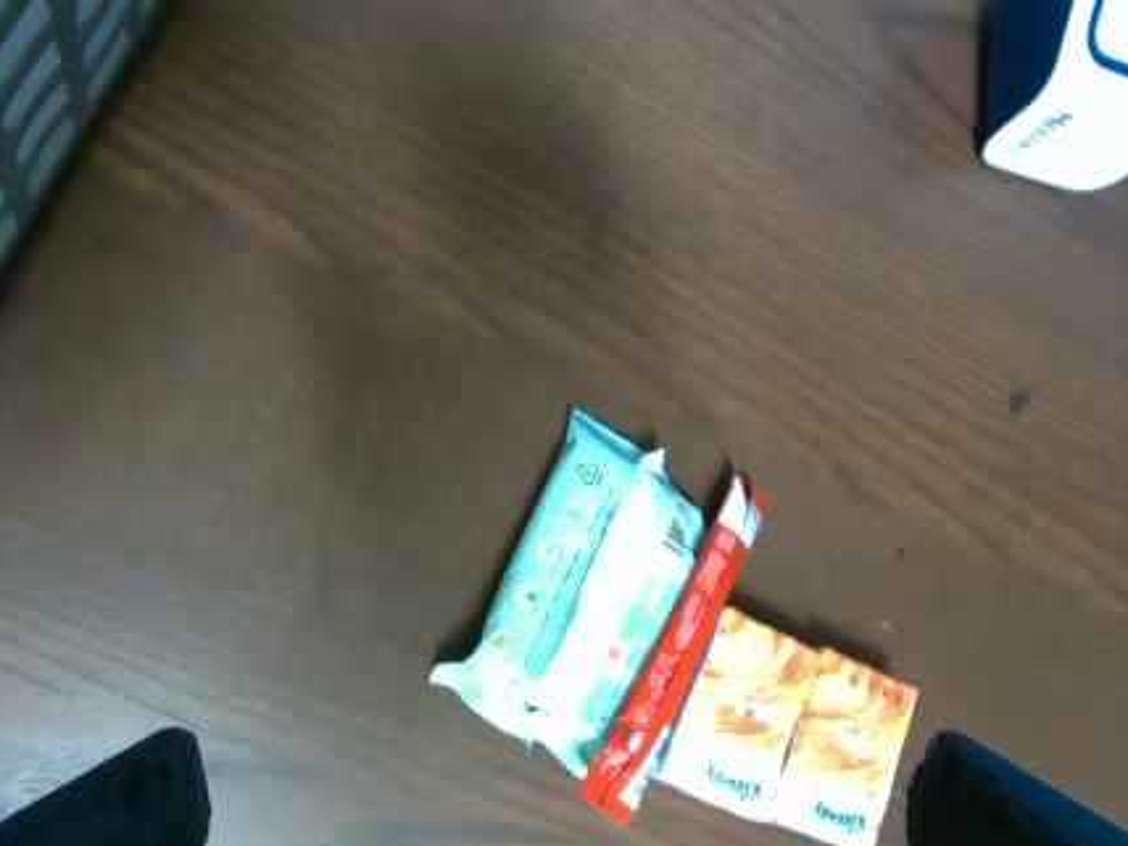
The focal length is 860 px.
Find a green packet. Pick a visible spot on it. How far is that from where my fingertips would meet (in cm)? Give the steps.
Where the fingertips would meet: pixel (543, 779), depth ~ 9.5 cm
Green packet: pixel (607, 552), depth ~ 33.8 cm
Ahead = object depth - fingertip depth = 33.8 - 9.5 = 24.3 cm
Right of the fingertips ~ 2.3 cm
Down from the fingertips ~ -0.4 cm
Total distance = sqrt(ahead**2 + right**2 + down**2) = sqrt(24.3**2 + 2.3**2 + (-0.4)**2) = 24.4 cm
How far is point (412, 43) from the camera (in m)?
0.36
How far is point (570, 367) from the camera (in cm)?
36.7
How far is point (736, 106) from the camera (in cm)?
40.9
